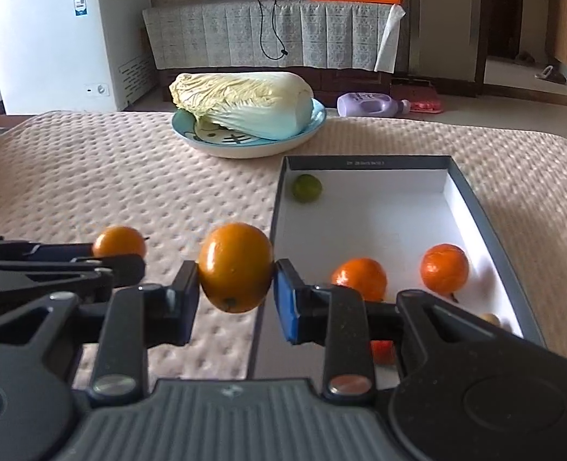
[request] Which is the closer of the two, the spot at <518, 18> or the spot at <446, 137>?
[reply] spot at <446, 137>
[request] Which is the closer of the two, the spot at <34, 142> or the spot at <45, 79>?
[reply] spot at <34, 142>
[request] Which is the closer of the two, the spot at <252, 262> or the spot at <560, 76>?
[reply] spot at <252, 262>
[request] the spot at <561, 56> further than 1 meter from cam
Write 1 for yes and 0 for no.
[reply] 1
